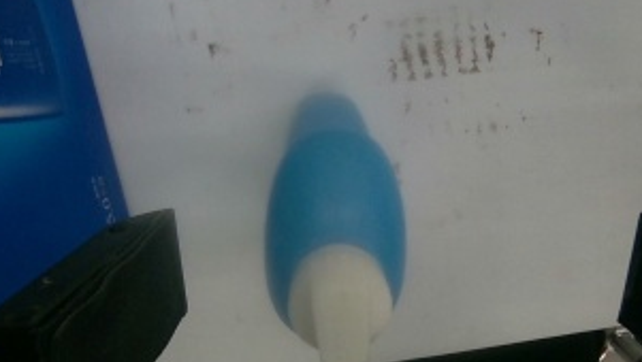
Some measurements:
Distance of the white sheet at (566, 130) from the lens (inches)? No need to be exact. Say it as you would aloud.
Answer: thirteen inches
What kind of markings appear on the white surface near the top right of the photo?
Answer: Dark brownish smudges and streaks
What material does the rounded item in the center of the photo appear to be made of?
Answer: Plastic
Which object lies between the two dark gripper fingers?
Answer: The blue bottle
